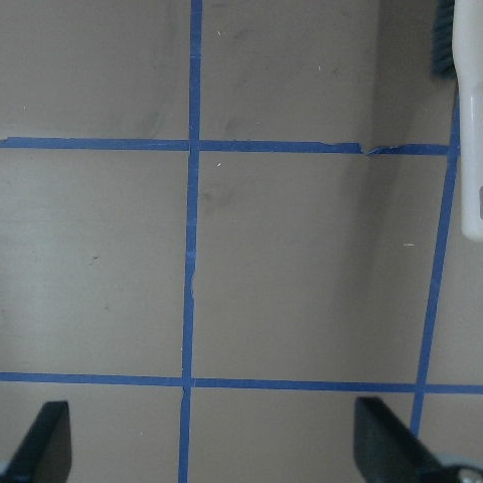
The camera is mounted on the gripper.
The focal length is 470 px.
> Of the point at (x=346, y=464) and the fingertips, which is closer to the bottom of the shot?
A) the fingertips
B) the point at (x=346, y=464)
B
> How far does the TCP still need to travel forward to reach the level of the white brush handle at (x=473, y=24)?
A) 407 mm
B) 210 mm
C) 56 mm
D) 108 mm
B
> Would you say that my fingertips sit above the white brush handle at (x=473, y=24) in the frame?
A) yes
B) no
B
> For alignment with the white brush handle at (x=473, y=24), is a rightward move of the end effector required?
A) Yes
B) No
A
